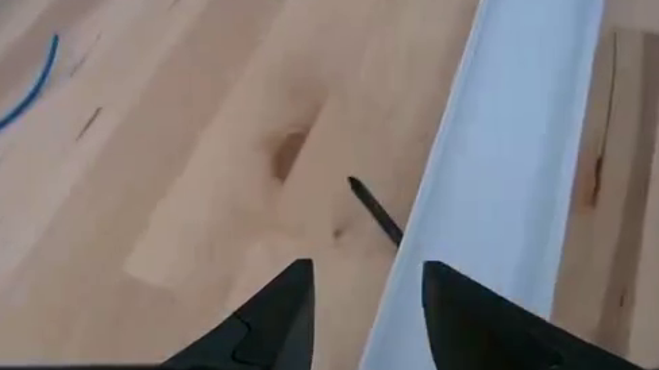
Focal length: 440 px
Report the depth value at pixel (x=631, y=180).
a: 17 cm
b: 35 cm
a
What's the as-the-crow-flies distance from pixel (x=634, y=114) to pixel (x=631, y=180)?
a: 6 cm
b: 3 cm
b
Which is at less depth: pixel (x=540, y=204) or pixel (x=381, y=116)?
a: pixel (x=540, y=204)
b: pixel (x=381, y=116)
a
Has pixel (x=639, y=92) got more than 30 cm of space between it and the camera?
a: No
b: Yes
a
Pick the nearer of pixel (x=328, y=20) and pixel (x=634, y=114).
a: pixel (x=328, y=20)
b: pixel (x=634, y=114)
b
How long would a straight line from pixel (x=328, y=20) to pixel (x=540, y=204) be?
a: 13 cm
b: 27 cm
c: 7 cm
a
